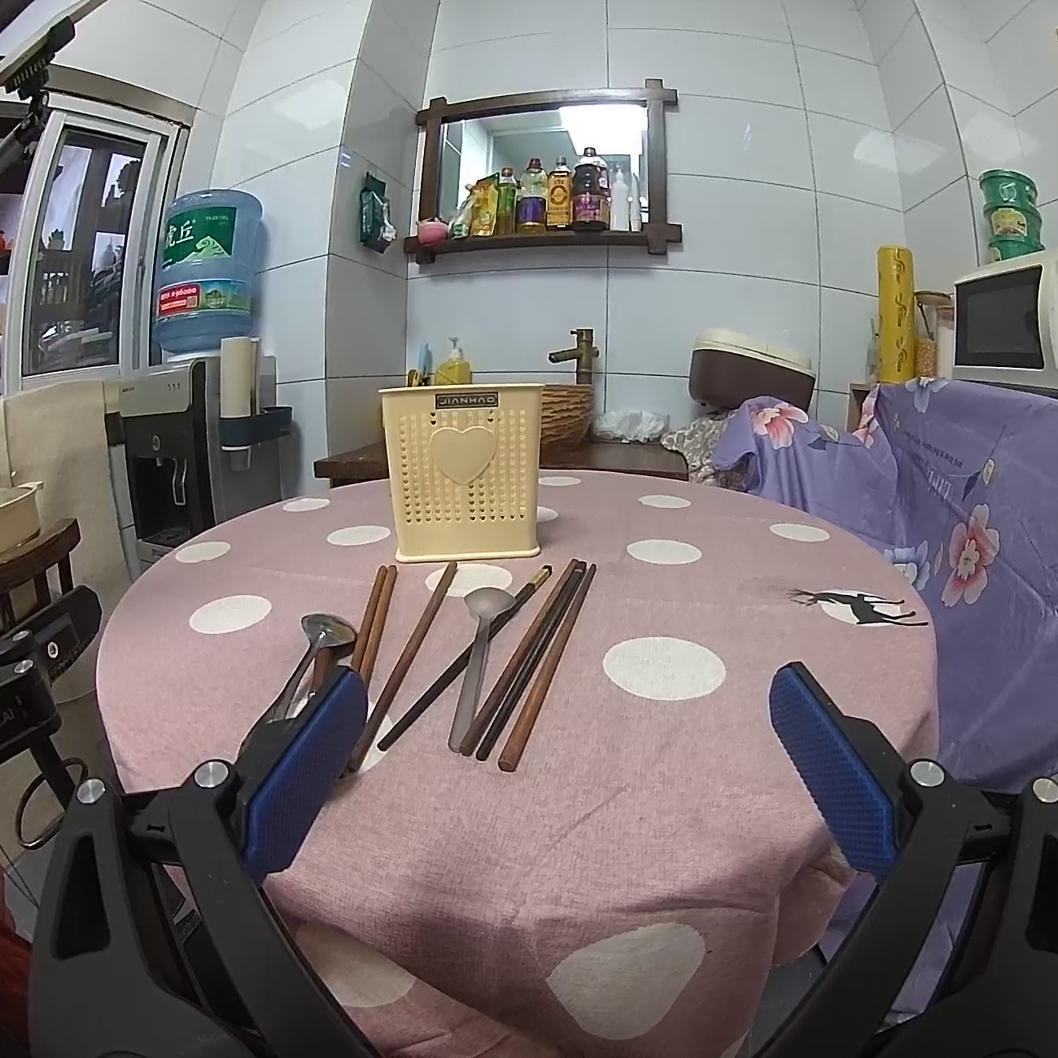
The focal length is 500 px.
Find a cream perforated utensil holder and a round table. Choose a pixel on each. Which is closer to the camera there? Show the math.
Cream perforated utensil holder: pixel (465, 477), depth ≈ 42.2 cm
Round table: pixel (648, 815), depth ≈ 17.1 cm
Comparison: 17.1 < 42.2
Closer: round table
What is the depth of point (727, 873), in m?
0.14
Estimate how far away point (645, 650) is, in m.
0.30
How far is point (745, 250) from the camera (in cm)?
114.2
